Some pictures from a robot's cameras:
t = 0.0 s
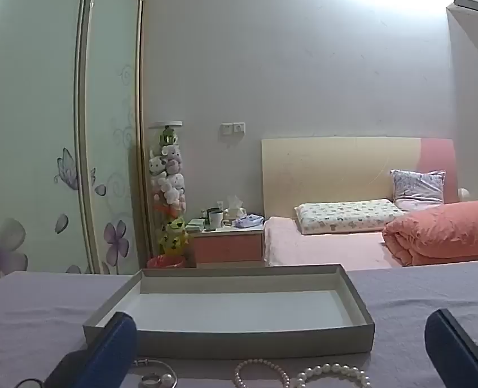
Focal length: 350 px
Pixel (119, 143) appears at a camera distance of 2.1 m.
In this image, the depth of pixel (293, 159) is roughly 2.3 m.
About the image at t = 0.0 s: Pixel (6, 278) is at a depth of 0.6 m.
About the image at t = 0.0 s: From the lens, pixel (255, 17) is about 2.3 m away.
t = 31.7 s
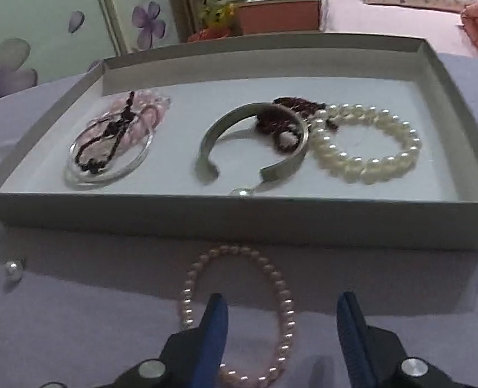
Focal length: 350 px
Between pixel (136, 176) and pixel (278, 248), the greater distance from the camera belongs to pixel (136, 176).
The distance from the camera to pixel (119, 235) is 0.2 m.
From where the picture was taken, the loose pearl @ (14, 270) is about 0.2 m away.
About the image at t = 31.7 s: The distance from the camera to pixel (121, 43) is 1.4 m.
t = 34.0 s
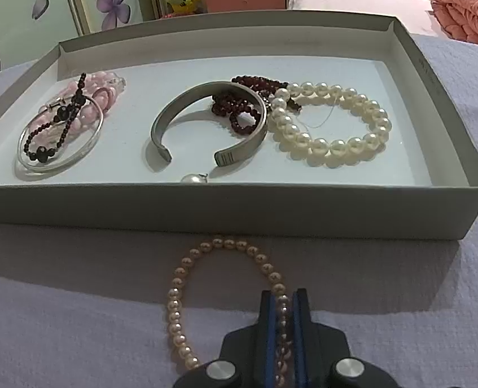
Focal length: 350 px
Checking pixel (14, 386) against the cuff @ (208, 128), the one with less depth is pixel (14, 386).
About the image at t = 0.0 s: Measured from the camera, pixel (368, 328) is 0.3 m away.
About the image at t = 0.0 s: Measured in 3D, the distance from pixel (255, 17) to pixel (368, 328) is 2.4 m.
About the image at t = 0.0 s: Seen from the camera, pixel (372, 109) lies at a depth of 2.3 m.
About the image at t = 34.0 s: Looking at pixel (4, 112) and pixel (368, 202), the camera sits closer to pixel (368, 202).
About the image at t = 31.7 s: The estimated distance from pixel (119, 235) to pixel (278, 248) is 0.1 m.
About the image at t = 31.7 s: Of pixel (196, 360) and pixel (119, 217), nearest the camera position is pixel (196, 360).
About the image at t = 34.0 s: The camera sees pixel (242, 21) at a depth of 0.3 m.
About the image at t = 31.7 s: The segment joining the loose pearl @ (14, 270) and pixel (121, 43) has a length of 1.5 m.
